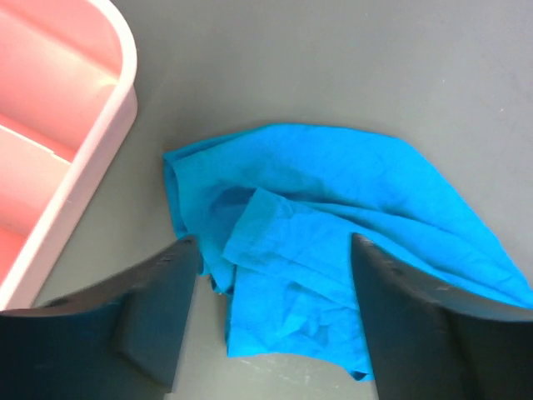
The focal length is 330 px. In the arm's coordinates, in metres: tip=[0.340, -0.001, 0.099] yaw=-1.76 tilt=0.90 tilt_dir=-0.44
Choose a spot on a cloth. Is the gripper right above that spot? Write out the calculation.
Cloth: pixel (272, 199)
Going straight down, the gripper lands at: (250, 231)
Gap right in the image ≈ 0.016 m
Gap up in the image ≈ 0.019 m
Image right, in the arm's axes = (cos(yaw), sin(yaw)) = (cos(-1.76), sin(-1.76)) = (-0.188, -0.982)
Image up, in the arm's axes = (-sin(yaw), cos(yaw)) = (0.982, -0.188)
Move = gap right * image right + gap up * image up = 0.016 * (-0.188, -0.982) + 0.019 * (0.982, -0.188) = (0.016, -0.019) m
Goal = tip + move = (0.340, -0.001) + (0.016, -0.019) = (0.356, -0.020) m
Length of the move = sqrt(0.016^2 + (-0.019)^2) = 0.025 m
Lined up (within 0.02 m)? 0.025 >= 0.02, so no
